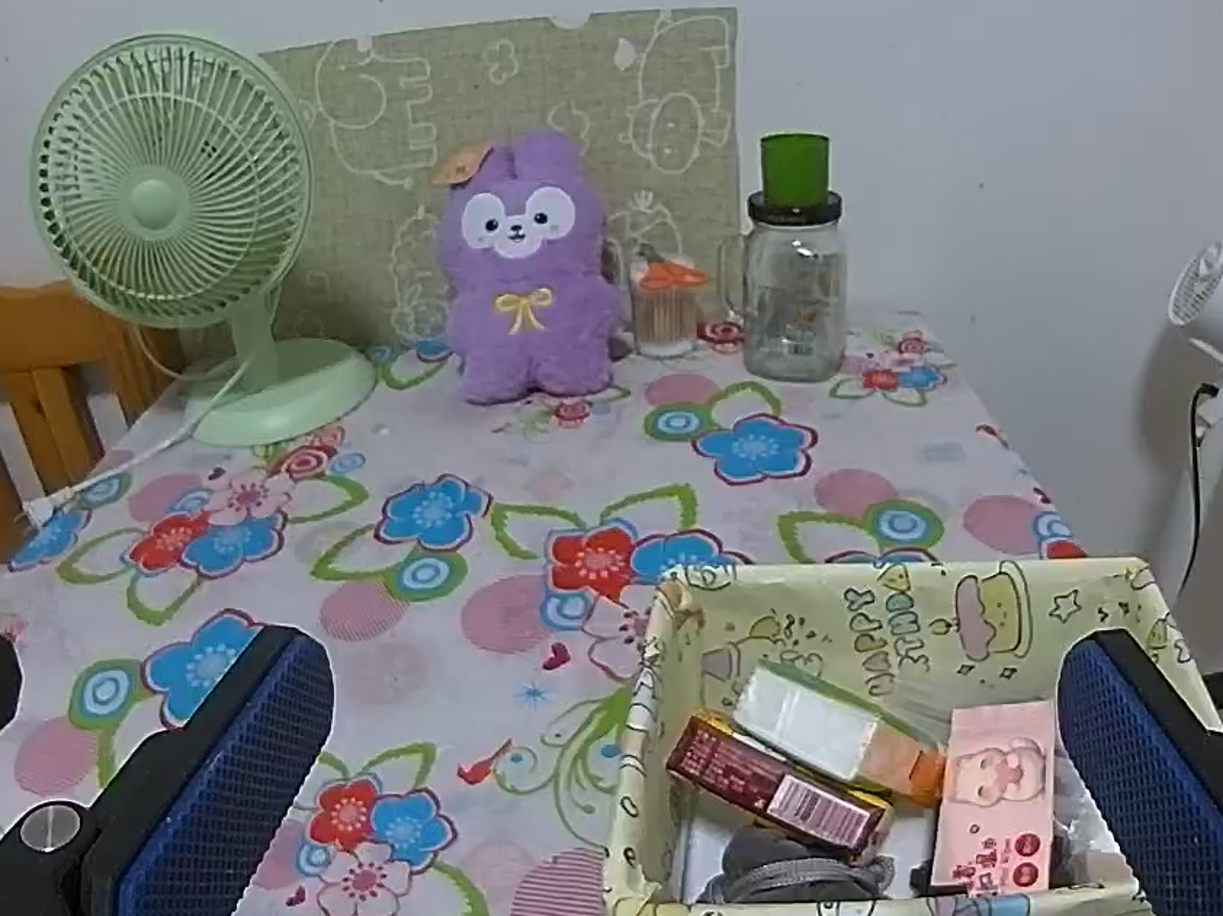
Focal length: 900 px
If the robot picked up the purple plush, it would carry it to the box near column 921, row 636 by moving it to the right in the frame.
Horizontal move in the image needed to bring the purple plush to the green lid: right.
Vertical direction of the green lid from the box near column 921, row 636 in the frame: up
The vertical direction in the picture that takes the purple plush to the box near column 921, row 636 is down.
the box near column 921, row 636 is the destination; in depth from the camera, the purple plush goes closer
toward the green lid, the camera-relative depth direction for the box near column 921, row 636: farther
